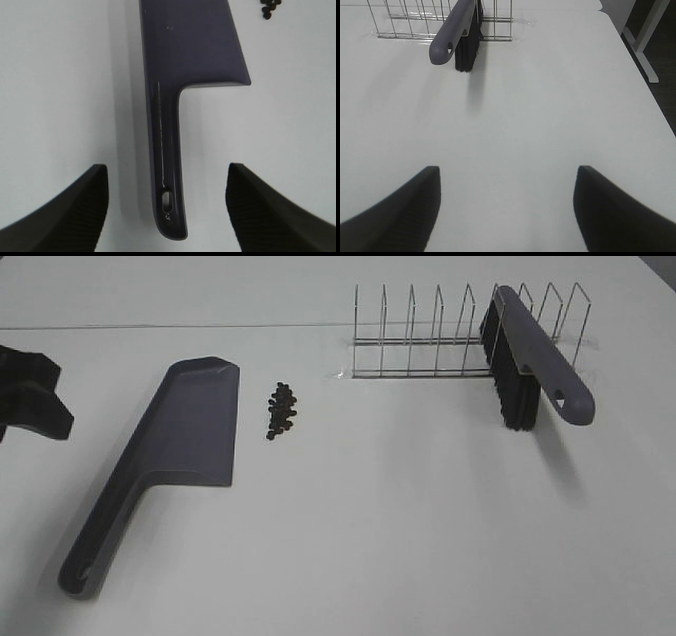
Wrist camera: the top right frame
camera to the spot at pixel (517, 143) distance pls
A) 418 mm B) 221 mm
A
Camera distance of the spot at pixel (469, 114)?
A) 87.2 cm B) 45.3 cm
B
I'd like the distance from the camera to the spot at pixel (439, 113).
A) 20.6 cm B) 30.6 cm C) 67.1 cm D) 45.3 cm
D
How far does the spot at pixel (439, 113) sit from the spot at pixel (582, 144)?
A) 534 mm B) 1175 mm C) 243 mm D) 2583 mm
C
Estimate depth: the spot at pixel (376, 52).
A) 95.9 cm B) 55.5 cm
B
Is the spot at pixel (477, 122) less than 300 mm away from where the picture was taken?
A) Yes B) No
B
